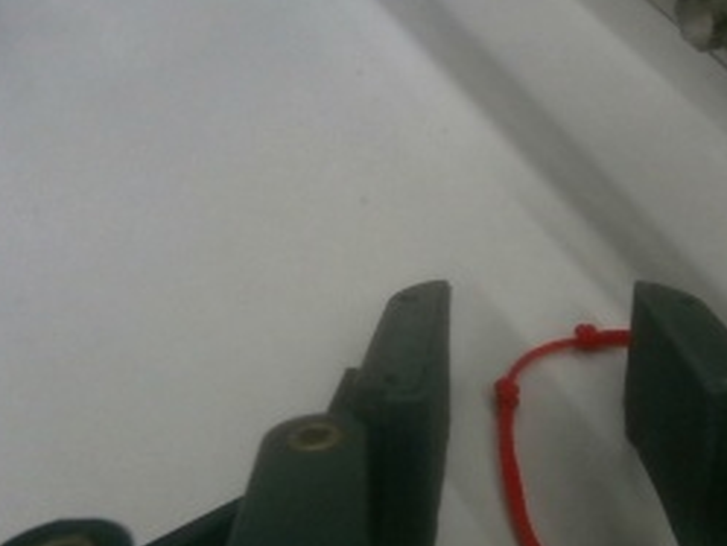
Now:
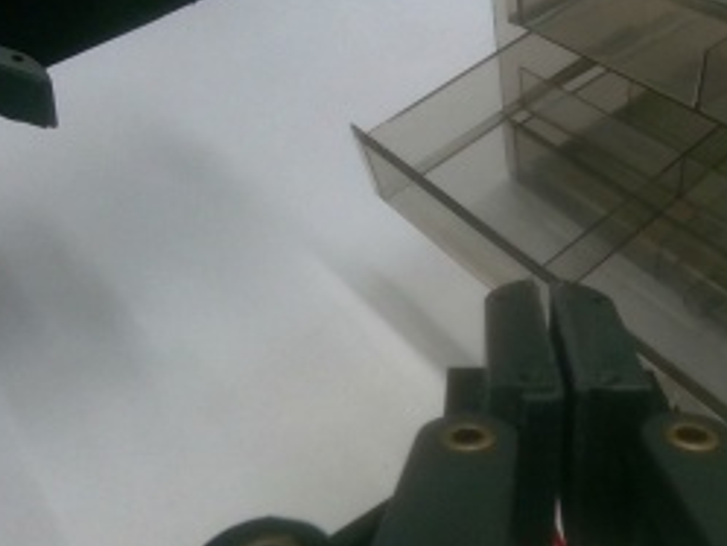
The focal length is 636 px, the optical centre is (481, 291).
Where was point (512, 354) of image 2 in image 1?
on the gripper
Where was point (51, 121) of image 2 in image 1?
out of view
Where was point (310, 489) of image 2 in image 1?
[248, 220]
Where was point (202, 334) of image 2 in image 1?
out of view
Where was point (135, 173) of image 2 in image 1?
out of view
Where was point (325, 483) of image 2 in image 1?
[271, 215]
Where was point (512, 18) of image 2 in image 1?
out of view
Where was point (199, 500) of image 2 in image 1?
[78, 216]
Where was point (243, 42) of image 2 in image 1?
out of view
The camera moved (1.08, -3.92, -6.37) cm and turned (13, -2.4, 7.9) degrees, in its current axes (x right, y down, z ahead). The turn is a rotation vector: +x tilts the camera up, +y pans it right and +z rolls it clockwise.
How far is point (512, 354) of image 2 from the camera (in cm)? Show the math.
Match in image 1: it moves with the camera, so can't triangulate
Estimated depth ≈ 8.4 cm
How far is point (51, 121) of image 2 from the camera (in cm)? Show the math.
Match in image 1: out of view, so can't triangulate
Estimated depth ≈ 21.5 cm
